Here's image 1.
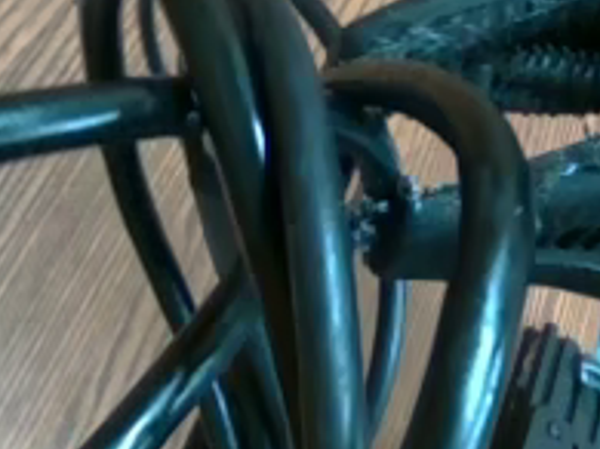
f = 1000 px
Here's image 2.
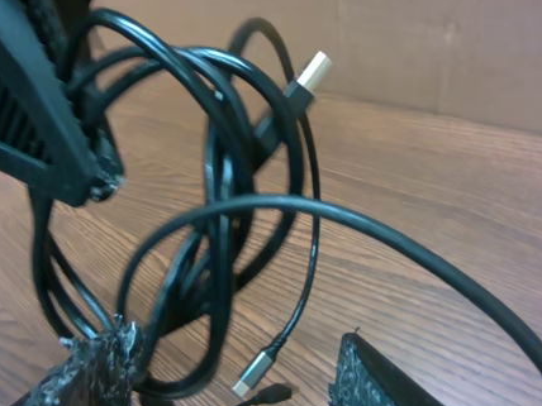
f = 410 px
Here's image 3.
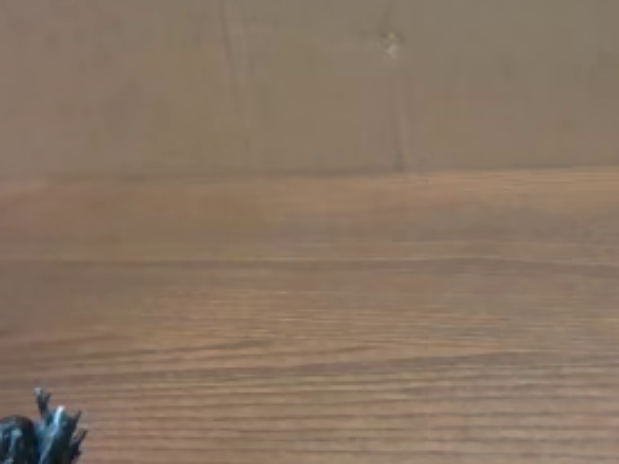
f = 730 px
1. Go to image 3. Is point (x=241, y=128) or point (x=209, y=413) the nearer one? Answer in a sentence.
Point (x=209, y=413) is nearer the lens.
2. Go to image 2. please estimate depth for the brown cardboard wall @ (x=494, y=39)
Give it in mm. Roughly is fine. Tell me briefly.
485 millimeters or so.
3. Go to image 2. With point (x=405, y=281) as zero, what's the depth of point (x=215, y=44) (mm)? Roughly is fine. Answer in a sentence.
Point (x=215, y=44) is farther by 344 millimeters.
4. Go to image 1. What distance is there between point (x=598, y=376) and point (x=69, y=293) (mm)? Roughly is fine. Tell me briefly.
Looks like 295 millimeters.
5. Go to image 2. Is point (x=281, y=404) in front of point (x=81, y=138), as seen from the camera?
Nope.
